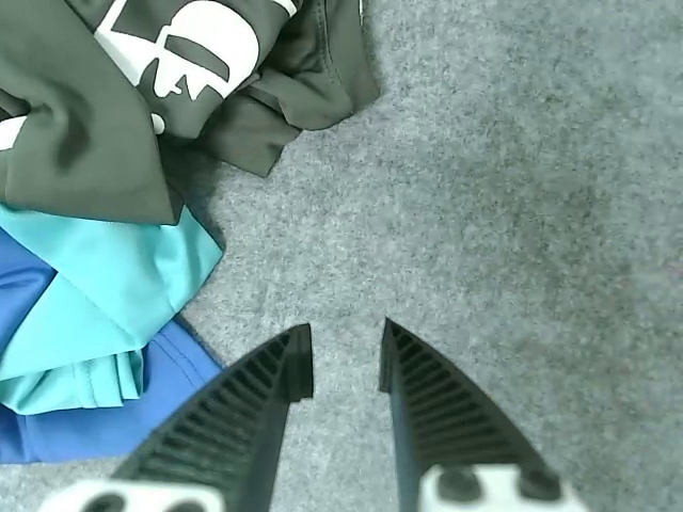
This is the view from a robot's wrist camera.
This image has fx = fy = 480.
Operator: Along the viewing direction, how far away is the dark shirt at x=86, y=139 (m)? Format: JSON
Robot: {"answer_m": 0.186}
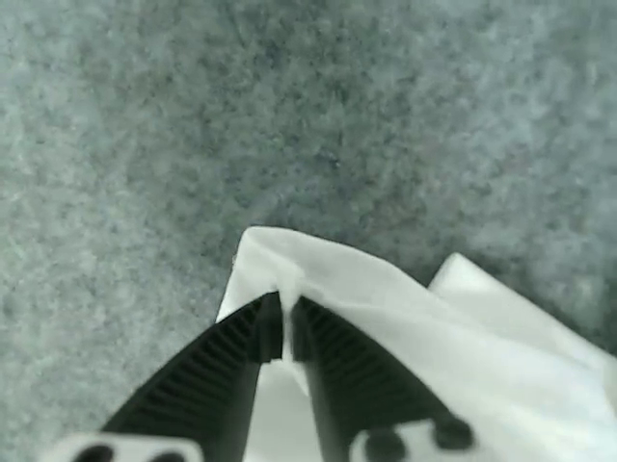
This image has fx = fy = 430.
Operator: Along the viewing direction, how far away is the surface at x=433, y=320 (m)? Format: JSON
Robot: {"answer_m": 0.117}
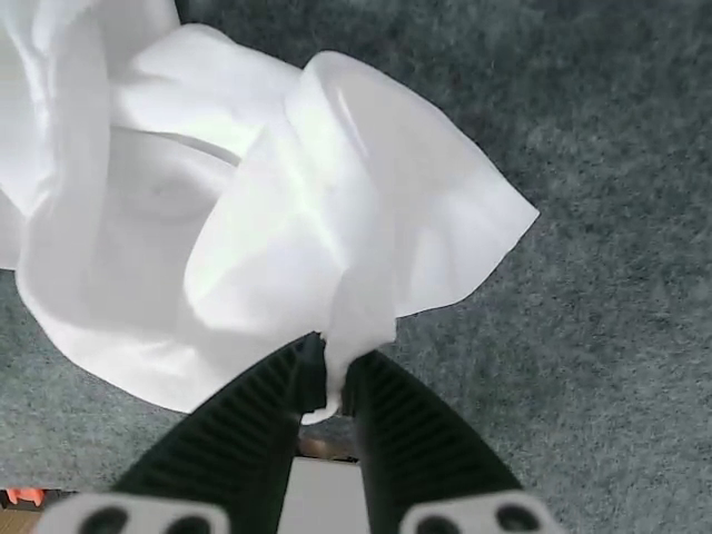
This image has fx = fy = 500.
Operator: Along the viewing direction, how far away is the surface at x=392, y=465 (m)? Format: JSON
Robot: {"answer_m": 0.091}
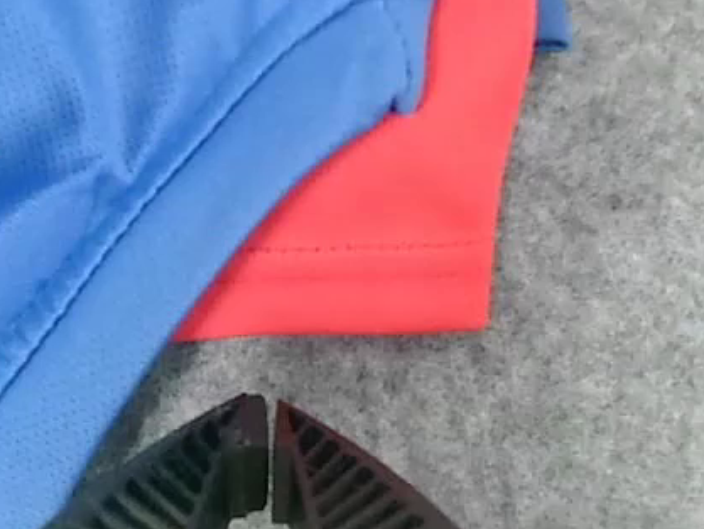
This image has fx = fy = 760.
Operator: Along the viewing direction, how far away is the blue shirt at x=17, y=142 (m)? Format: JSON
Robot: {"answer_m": 0.125}
